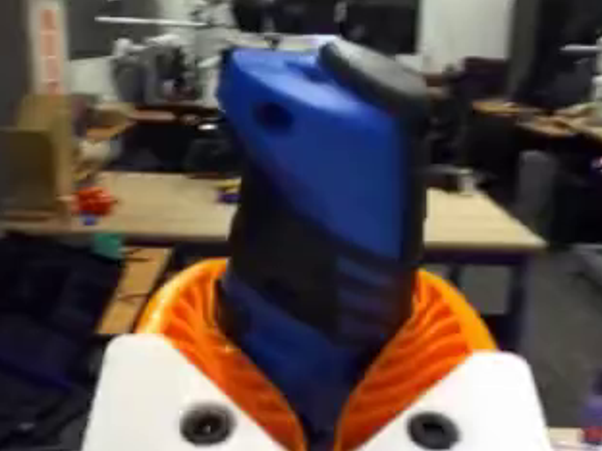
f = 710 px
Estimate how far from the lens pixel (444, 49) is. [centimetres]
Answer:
Roughly 776.2 cm.
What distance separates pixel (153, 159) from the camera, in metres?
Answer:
Roughly 5.157 m.
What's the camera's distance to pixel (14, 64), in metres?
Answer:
Roughly 2.936 m.
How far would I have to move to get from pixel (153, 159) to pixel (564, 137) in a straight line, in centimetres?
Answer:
Roughly 325.1 cm.
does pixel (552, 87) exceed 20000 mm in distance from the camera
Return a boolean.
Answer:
False
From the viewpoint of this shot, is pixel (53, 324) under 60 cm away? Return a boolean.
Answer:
False
